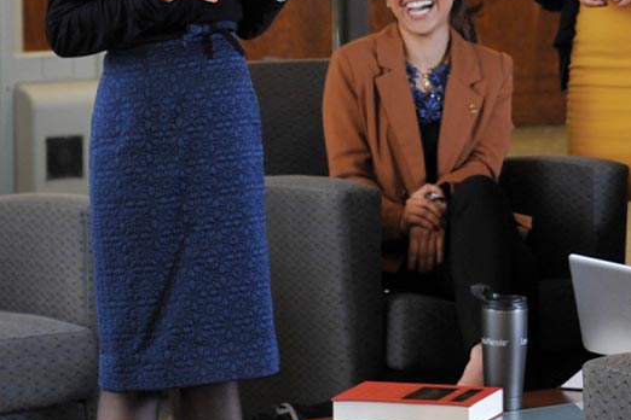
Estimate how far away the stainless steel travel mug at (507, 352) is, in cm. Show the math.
Opposite edges: (506, 294), (506, 411)
Physical size ≈ 21.1 cm
Apparent size = 411 - 294 = 117 px
Focal length ≈ 3040 px
Distance from the camera = focal length · physical size / apparent size = 3040 · 21.1 / 117 = 548.2 cm
